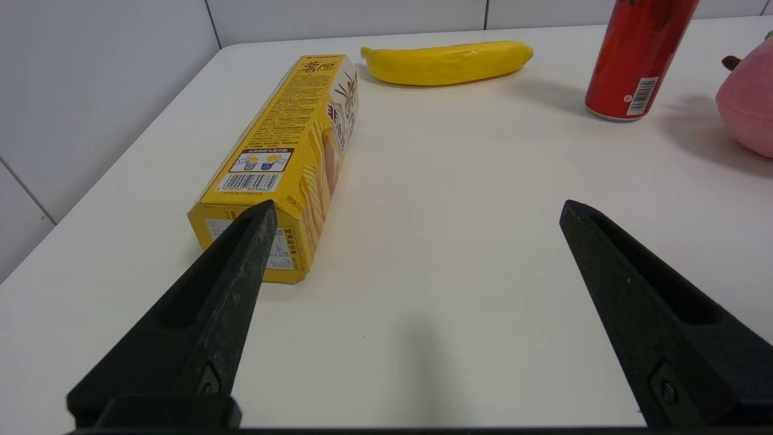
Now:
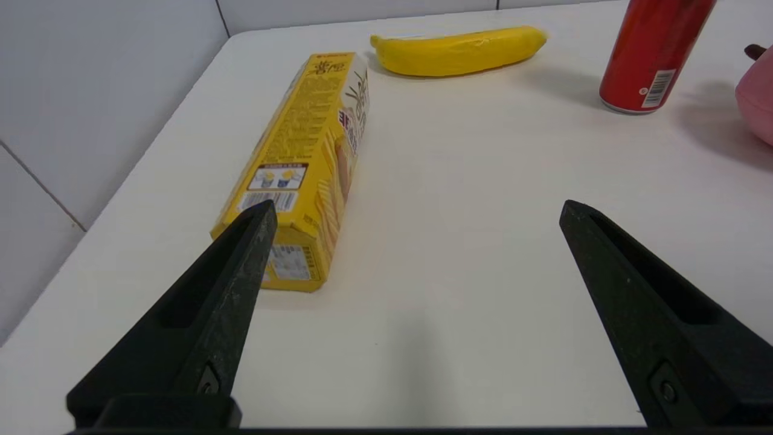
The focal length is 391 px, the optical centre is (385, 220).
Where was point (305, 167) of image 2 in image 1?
[291, 151]
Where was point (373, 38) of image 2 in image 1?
[363, 50]
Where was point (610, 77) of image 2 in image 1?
[595, 87]
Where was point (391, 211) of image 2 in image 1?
[379, 207]
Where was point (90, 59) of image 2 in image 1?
[74, 51]
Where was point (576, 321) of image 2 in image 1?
[570, 313]
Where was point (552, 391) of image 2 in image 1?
[548, 384]
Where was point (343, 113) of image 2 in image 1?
[331, 107]
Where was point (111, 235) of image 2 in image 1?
[83, 229]
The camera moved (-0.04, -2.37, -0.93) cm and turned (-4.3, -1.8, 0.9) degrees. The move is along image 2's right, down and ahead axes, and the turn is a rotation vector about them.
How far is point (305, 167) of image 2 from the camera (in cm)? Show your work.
Match in image 1: (291, 151)
Lens distortion: small
With the camera's turn undone = (291, 151) rotated by (4.3, 1.8, -0.9) degrees = (301, 122)
Shift in y = 122 - 167 = -45 px
Pixels from centre = 122 - 220 = -98 px
Depth = (focal length × move down - pixels from centre × move ahead) / shift = (391 × (-2.37) - (-98) × (-0.93)) / (-45) = (-926.67 - 91.14) / (-45) = -1017.81 / (-45) = 22.6 cm
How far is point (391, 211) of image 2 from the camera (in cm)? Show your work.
Match in image 1: (379, 207)
Lens distortion: small
With the camera's turn undone = (379, 207) rotated by (4.3, 1.8, -0.9) degrees = (391, 177)
Shift in y = 177 - 211 = -34 px
Pixels from centre = 177 - 220 = -43 px
Depth = (focal length × move down - pixels from centre × move ahead) / shift = (391 × (-2.37) - (-43) × (-0.93)) / (-34) = (-926.67 - 39.99) / (-34) = -966.66 / (-34) = 28.4 cm
